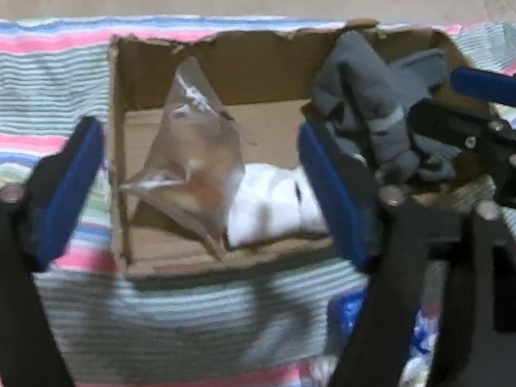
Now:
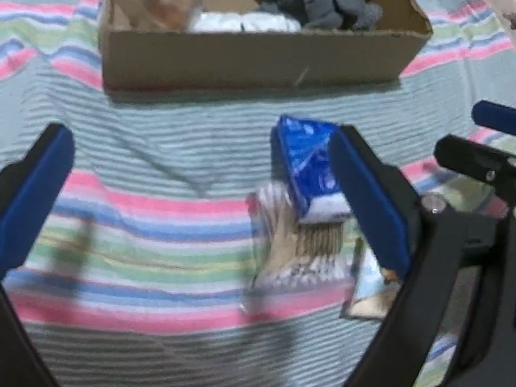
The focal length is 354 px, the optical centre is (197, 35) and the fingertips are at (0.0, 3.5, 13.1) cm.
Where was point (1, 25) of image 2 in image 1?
out of view
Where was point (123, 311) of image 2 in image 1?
out of view
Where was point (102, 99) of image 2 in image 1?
[123, 289]
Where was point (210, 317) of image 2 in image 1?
out of view
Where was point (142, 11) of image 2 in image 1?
[164, 194]
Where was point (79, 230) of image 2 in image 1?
out of view
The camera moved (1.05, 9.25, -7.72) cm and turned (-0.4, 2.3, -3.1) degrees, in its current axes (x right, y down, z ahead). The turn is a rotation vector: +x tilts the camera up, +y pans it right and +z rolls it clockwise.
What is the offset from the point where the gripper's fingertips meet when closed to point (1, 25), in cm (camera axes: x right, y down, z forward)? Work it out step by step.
Same point in image 1: out of view, so can't triangulate
Depth ≈ 25.8 cm
Right of the camera ≈ -16.1 cm
Down from the camera ≈ -0.8 cm
From the fingertips = (right, down, depth) - fingertips = (-16.1, -0.8, 25.8) - (0.0, 3.5, 13.1) = (-16.1, -4.3, 12.7) cm
Would closing now pinch that exact spot? no
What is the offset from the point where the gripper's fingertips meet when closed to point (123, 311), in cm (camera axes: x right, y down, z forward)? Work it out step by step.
Same point in image 1: out of view, so can't triangulate
Depth ≈ 13.4 cm
Right of the camera ≈ -3.7 cm
Down from the camera ≈ 13.8 cm
From the fingertips = (right, down, depth) - fingertips = (-3.7, 13.8, 13.4) - (0.0, 3.5, 13.1) = (-3.7, 10.3, 0.3) cm
Would closing now pinch that exact spot? no
